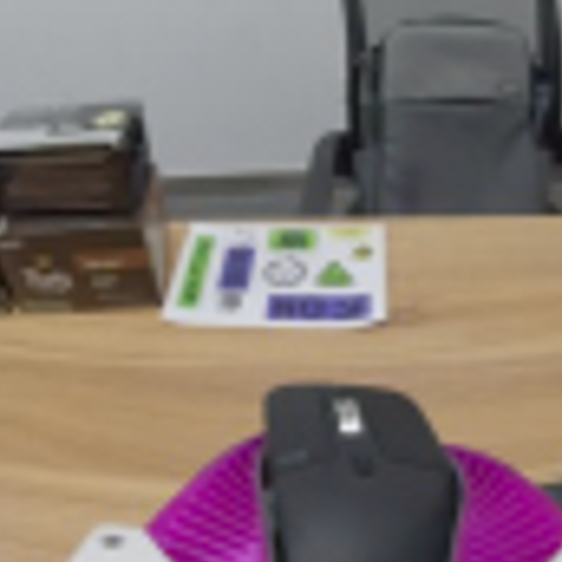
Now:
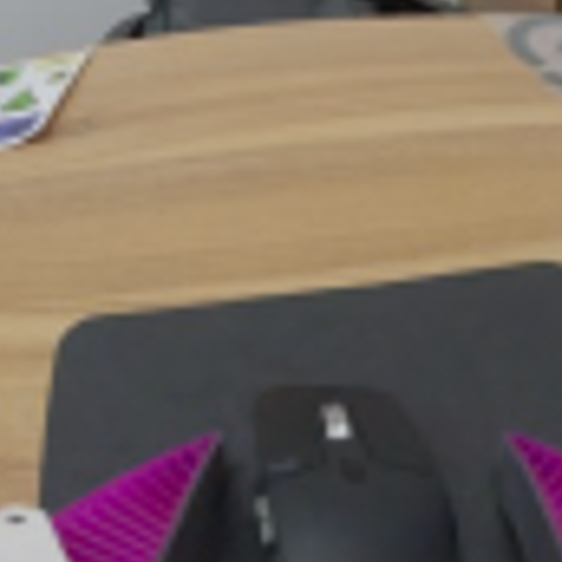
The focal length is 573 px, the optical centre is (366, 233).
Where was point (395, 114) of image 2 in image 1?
out of view
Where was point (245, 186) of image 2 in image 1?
[560, 386]
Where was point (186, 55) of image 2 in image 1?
[470, 246]
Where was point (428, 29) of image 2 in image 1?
out of view
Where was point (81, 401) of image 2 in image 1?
hidden
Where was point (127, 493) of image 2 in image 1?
on the gripper
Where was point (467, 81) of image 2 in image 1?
out of view
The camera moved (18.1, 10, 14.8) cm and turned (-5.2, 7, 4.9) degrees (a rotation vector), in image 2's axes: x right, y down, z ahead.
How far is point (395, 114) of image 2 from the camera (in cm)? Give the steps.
Match in image 1: out of view, so can't triangulate
Depth by eye ≈ 38.0 cm
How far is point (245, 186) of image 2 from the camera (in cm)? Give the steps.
Match in image 1: (560, 386)
Lens distortion: too large to triangulate
Depth by eye ≈ 31.8 cm
